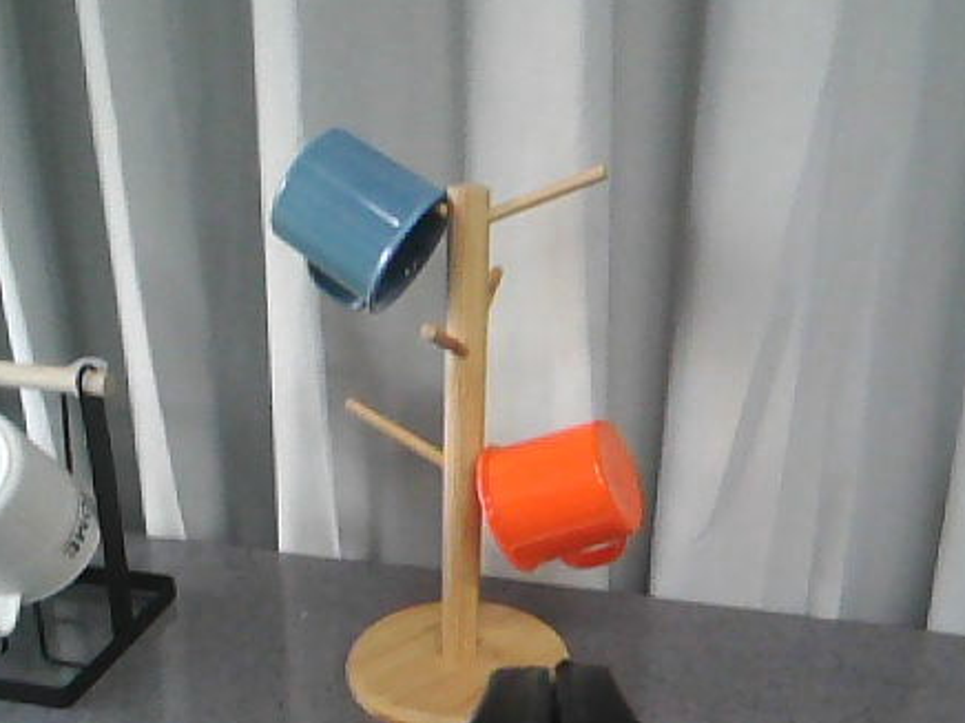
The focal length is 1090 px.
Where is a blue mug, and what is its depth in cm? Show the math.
Location: (361, 215)
Edge pixels: (284, 180), (422, 265)
Size in pixels = √((422 − 284)² + (265 − 180)²) = 162 px
True size ≈ 8.1 cm
Distance = focal length × true size ÷ size in pixels = 1090 × 8.1 ÷ 162 = 54.5 cm
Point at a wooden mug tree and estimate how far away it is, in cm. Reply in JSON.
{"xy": [426, 662], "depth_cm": 64.8}
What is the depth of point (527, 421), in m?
0.715
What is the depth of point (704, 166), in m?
0.637
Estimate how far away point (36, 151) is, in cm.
71.7
